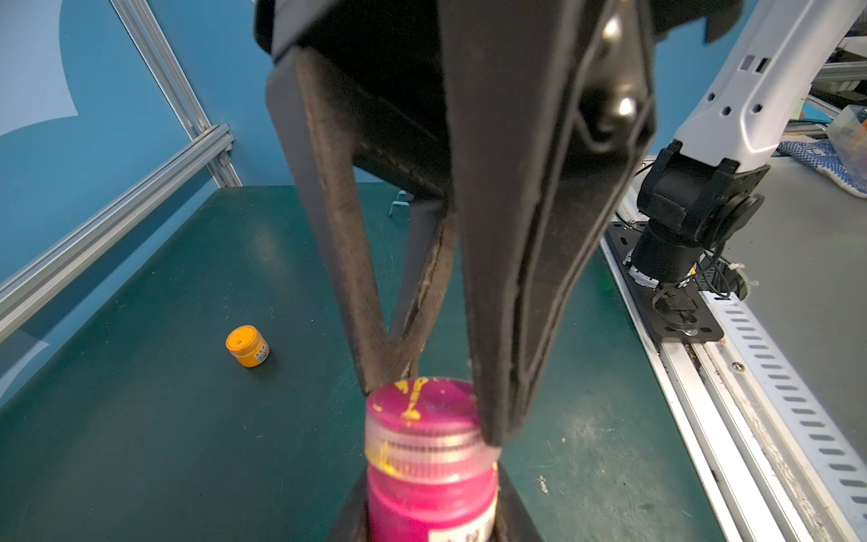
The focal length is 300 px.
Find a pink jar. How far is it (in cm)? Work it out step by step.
Position in the image: (431, 497)
Endpoints: (367, 459), (497, 459)
Size in pixels = 497 - 367 = 130 px
Actual size ~ 3.0 cm
Distance from the camera = focal length * actual size / size in pixels = 300 * 3.0 / 130 = 6.9 cm
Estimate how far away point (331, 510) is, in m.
0.25
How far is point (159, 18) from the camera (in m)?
0.48
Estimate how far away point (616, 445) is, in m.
0.27
